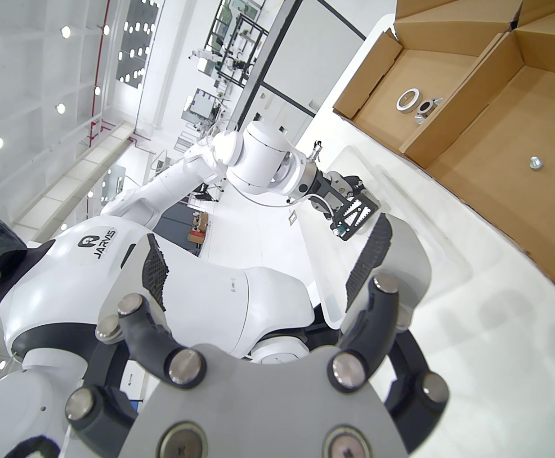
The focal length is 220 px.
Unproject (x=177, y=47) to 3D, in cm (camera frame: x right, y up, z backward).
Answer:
(-234.5, 424.9, -461.1)

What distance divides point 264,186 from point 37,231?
5.985 m

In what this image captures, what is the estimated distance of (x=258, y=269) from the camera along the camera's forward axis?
1.945 feet

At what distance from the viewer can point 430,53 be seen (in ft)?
1.415

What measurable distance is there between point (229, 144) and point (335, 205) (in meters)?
0.191

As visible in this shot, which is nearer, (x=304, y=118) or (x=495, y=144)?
(x=495, y=144)

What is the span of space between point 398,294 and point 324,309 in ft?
1.040

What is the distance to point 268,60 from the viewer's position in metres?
0.833

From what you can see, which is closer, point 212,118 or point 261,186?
point 261,186

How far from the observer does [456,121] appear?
325 millimetres

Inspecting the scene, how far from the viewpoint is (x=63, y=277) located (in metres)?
0.328

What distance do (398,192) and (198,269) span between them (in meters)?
0.464

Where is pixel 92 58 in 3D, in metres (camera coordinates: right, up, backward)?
(-4.096, 3.785, -4.173)

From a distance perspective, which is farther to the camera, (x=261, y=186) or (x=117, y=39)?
(x=117, y=39)

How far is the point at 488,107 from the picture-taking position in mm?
311

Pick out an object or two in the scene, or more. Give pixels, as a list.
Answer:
- flat ring (408, 100)
- collar (428, 107)

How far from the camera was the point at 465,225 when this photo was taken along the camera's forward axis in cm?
30.6

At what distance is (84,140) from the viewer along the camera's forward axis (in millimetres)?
4928
